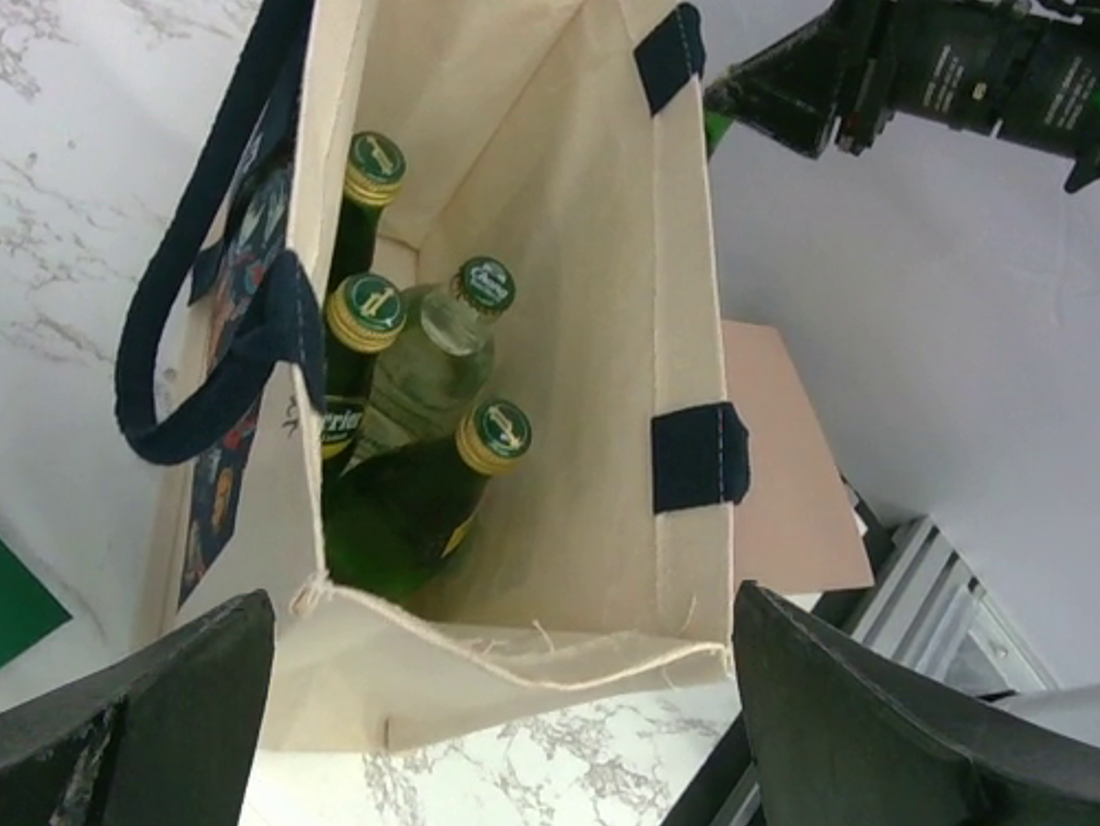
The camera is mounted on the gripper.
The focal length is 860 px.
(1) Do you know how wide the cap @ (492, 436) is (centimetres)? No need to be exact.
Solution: 3 centimetres
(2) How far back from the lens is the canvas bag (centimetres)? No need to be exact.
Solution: 44 centimetres
